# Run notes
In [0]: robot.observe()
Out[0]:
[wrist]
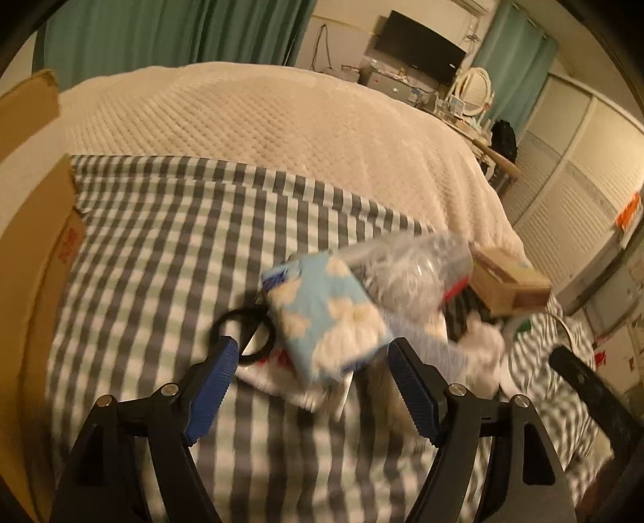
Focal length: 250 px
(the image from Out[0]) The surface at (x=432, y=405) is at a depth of 6.5 cm.
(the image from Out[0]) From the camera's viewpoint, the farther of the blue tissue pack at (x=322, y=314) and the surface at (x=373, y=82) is the surface at (x=373, y=82).
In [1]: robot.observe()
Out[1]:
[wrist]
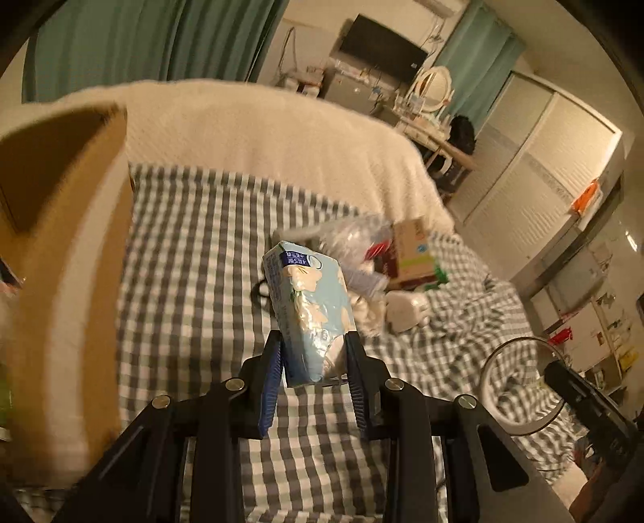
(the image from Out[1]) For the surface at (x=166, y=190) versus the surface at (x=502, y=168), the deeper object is the surface at (x=502, y=168).
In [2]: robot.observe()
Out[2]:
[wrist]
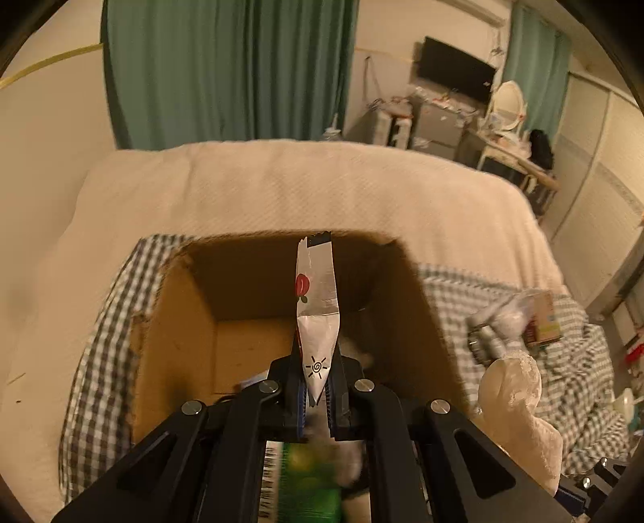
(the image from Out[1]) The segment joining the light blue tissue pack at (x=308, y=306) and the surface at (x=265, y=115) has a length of 39.8 cm.
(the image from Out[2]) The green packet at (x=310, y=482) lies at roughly 13.8 cm from the camera.
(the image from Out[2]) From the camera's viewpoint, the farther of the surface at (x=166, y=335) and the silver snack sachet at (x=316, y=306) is the surface at (x=166, y=335).
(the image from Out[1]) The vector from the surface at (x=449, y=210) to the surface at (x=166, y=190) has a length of 268.9 cm.
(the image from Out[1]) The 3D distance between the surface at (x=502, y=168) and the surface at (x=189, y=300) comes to 257.9 cm.
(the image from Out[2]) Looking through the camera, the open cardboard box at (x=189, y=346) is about 21.2 cm away.
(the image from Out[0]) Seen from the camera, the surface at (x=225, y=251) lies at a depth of 16.7 cm.
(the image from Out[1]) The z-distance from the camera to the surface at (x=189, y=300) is 20.6 cm.
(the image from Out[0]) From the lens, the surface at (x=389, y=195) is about 25.7 cm away.
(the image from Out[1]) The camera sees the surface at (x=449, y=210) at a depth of 230.3 cm.
